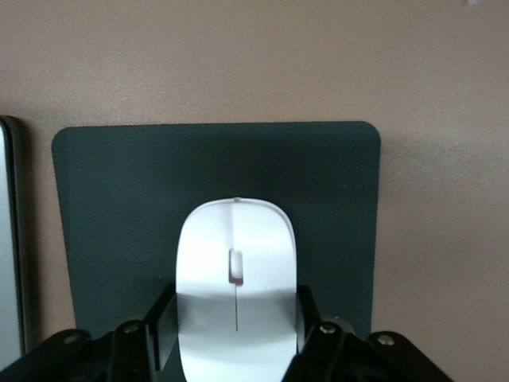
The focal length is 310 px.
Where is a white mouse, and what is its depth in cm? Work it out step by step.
Pixel: (235, 255)
Edge pixels: (176, 290), (295, 290)
Size in pixels = 295 - 176 = 119 px
True size ≈ 5.6 cm
Distance from the camera = focal length · true size / size in pixels = 310 · 5.6 / 119 = 14.6 cm
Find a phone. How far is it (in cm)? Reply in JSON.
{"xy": [14, 326], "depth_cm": 15.2}
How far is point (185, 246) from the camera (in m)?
0.14
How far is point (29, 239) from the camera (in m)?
0.16
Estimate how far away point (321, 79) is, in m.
0.15
